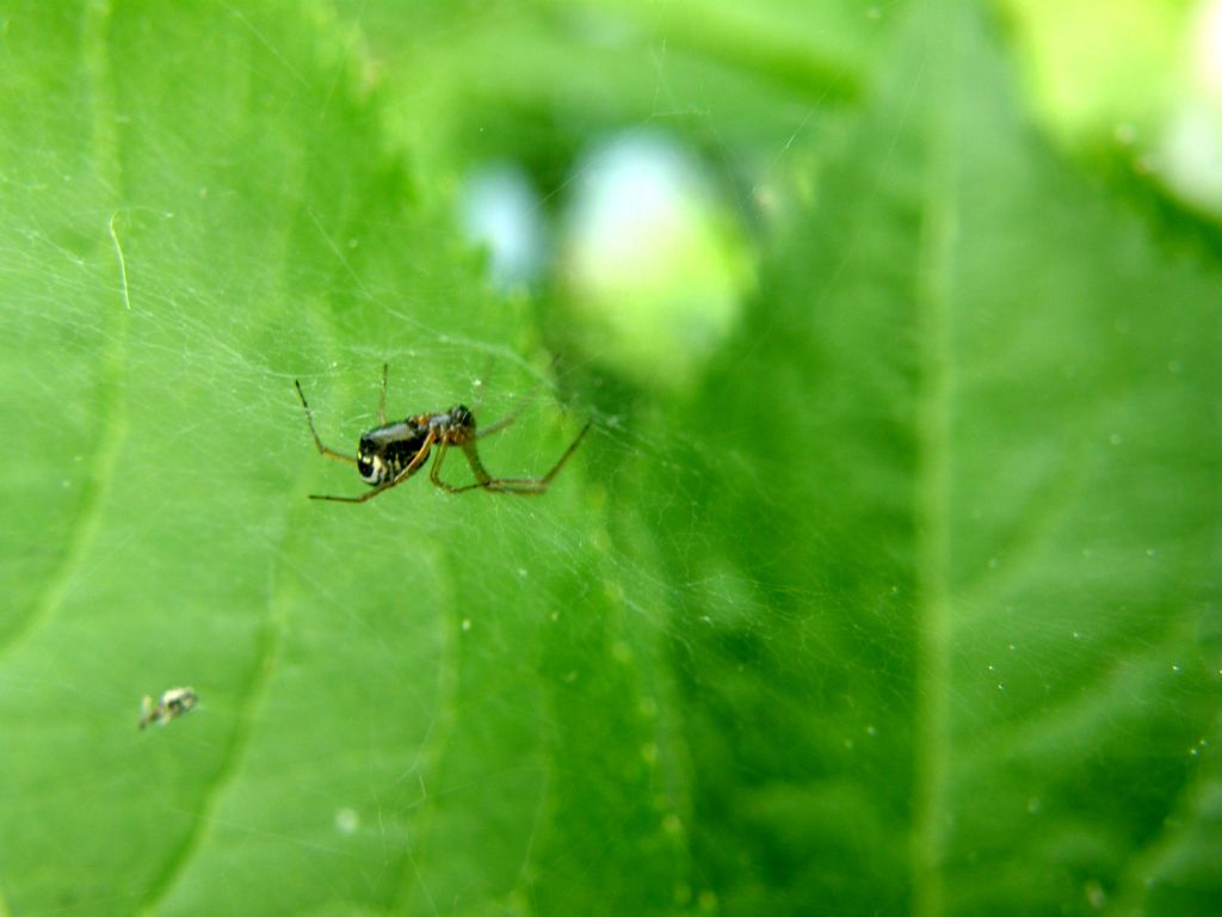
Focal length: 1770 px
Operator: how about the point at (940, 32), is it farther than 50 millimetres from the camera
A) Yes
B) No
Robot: A)
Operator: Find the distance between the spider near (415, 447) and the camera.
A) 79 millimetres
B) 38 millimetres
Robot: A)
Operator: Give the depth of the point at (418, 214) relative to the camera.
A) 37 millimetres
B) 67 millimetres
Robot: B)
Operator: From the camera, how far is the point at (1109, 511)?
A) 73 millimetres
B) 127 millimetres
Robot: A)
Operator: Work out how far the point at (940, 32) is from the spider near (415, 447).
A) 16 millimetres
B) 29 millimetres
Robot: B)
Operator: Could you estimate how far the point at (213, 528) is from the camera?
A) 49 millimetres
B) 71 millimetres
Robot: B)
